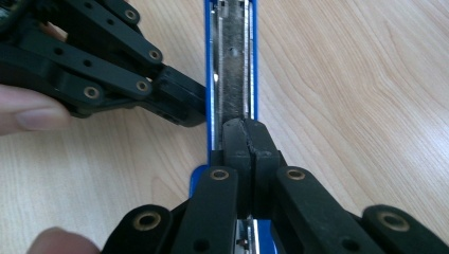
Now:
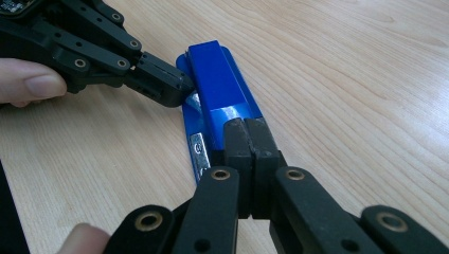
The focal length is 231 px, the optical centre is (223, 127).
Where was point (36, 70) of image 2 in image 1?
moved
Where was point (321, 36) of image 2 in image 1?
[400, 170]
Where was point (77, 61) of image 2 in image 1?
moved
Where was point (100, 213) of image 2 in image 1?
out of view
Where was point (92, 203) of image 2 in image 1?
out of view
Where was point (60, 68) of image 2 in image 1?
moved
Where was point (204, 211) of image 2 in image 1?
on the gripper
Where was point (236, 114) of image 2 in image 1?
moved
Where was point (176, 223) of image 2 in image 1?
on the gripper
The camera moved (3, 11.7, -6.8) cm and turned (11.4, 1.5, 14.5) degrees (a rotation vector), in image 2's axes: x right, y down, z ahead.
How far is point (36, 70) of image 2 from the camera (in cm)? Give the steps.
Match in image 1: it moved, so can't triangulate
Depth ≈ 11.8 cm
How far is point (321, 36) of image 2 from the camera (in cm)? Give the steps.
Match in image 1: (400, 170)
Lens distortion: small
Without the rotation = (400, 170) rotated by (-11.4, -1.5, -14.5) degrees = (408, 171)
Parallax in y = 171 − 36 = 135 px
Pixels from centre = 171 − 127 = 44 px
Depth = (focal length × move down − pixels from centre × move ahead) / parallax = (231 × 11.7 − 44 × (-6.8)) / 135 = (2702.7 − (-299.2)) / 135 = 3001.9 / 135 = 22.2 cm
